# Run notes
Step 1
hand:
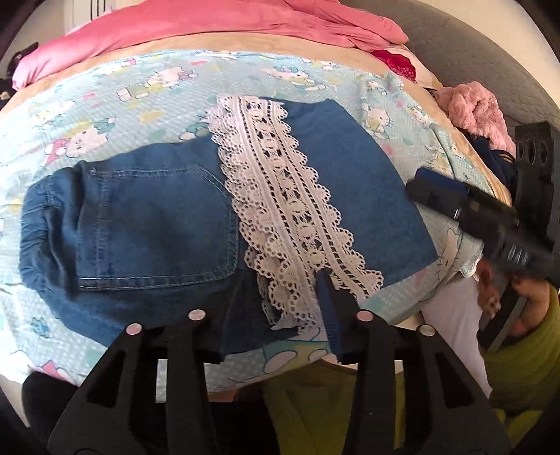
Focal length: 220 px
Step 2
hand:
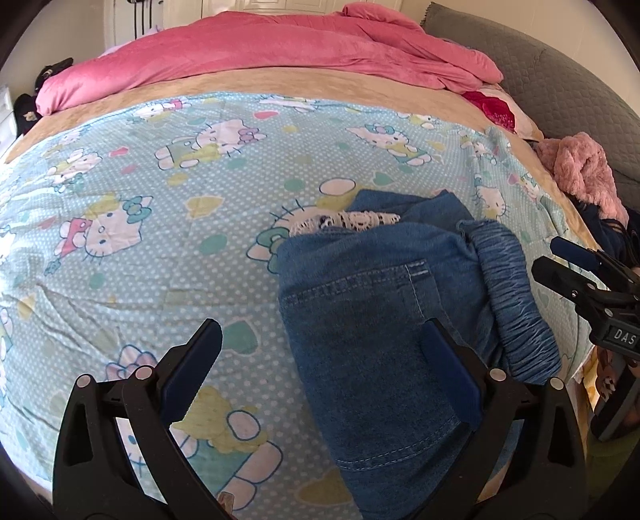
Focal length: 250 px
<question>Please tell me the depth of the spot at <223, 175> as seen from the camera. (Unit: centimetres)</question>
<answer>Roughly 22.0 centimetres.</answer>
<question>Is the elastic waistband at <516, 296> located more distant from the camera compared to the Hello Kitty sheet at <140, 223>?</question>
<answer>No.</answer>
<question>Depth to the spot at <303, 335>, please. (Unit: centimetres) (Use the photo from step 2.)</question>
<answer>Roughly 12.1 centimetres.</answer>
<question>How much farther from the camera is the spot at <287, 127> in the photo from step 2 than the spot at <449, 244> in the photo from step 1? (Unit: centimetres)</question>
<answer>6.4 centimetres.</answer>
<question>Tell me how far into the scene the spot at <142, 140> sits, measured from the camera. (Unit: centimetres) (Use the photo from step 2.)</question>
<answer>Roughly 24.3 centimetres.</answer>
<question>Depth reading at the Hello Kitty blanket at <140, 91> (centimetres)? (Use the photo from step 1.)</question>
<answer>Roughly 23.1 centimetres.</answer>
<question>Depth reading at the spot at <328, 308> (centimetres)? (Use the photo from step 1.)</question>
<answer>Roughly 9.0 centimetres.</answer>
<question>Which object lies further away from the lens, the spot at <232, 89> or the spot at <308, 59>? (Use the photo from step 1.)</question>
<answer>The spot at <308, 59>.</answer>
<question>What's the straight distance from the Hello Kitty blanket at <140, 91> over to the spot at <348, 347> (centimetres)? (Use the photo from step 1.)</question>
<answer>Roughly 37.8 centimetres.</answer>
